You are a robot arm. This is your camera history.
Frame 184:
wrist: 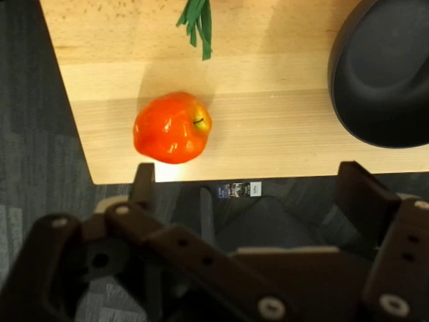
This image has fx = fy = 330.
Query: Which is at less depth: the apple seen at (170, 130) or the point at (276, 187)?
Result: the apple seen at (170, 130)
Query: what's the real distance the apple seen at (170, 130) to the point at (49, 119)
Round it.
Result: approximately 4 ft
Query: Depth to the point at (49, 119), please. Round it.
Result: approximately 4 ft
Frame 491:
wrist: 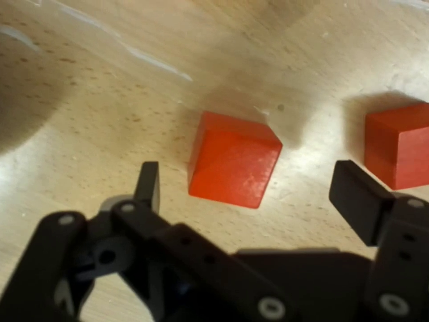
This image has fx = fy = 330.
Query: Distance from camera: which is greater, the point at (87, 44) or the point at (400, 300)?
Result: the point at (87, 44)
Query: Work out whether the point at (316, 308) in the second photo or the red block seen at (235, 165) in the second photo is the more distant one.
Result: the red block seen at (235, 165) in the second photo
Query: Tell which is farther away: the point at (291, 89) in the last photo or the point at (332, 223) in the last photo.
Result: the point at (332, 223) in the last photo
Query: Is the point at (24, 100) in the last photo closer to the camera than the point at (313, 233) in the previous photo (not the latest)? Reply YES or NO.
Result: YES
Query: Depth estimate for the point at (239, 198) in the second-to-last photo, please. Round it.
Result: approximately 5 ft
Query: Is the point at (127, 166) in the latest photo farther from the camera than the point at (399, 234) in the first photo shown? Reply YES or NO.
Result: YES
